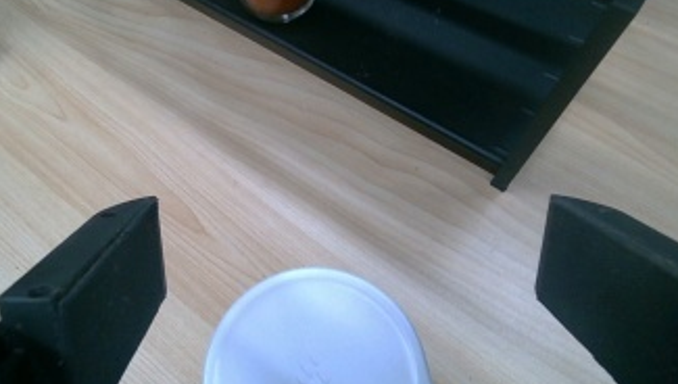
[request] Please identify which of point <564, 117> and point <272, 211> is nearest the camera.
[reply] Point <272, 211>
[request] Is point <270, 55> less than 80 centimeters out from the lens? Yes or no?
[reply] Yes
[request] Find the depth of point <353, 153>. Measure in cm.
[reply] 30.7 centimeters
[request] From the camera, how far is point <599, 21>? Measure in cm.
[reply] 18.5 centimeters
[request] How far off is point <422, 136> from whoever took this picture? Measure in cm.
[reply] 31.5 centimeters
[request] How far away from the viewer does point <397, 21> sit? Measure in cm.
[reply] 35.0 centimeters
